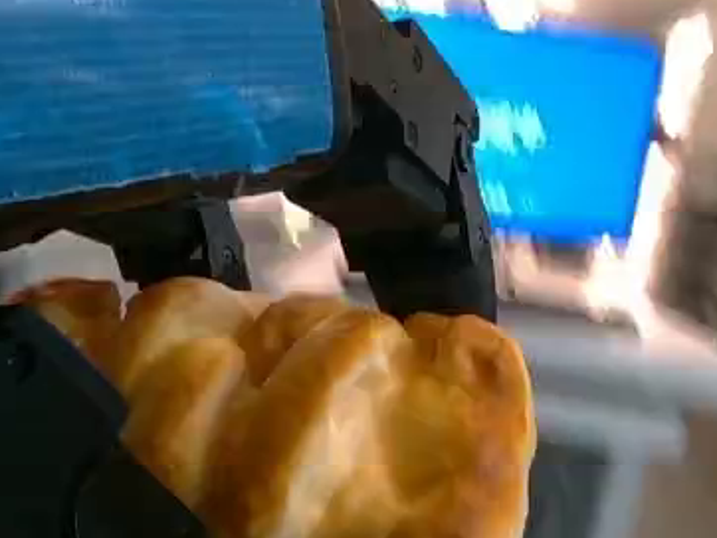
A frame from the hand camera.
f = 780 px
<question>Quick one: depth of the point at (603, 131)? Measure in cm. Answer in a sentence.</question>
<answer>From where the picture was taken, the point at (603, 131) is about 121.7 cm away.</answer>
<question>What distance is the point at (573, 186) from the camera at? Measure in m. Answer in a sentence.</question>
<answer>The camera is separated from the point at (573, 186) by 1.221 m.</answer>
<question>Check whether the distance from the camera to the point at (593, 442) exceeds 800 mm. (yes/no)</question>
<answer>yes</answer>
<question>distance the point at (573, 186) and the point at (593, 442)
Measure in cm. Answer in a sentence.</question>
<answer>The vector from the point at (573, 186) to the point at (593, 442) has a length of 42.2 cm.</answer>
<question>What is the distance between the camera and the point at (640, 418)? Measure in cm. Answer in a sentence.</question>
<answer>From the lens, the point at (640, 418) is about 97.1 cm away.</answer>
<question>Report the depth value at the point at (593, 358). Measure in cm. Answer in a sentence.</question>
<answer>Measured from the camera, the point at (593, 358) is 95.8 cm away.</answer>
